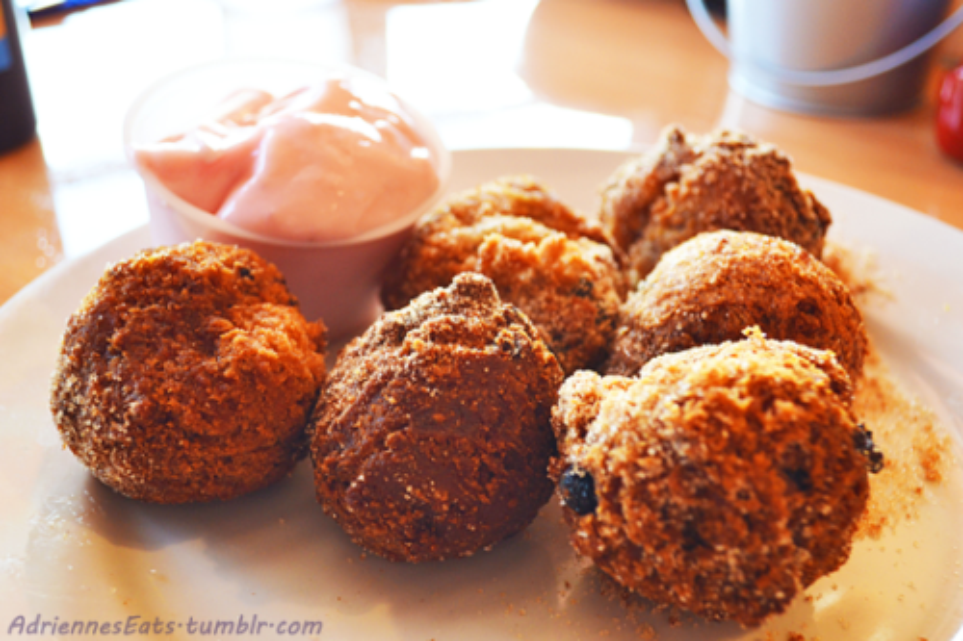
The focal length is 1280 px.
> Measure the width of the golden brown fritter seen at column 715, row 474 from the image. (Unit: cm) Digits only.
4.5
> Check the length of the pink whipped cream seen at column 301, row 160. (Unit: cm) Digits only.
5.6
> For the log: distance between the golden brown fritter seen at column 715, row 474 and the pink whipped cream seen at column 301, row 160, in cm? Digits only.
10.7
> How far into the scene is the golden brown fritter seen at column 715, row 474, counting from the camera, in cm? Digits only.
18.1
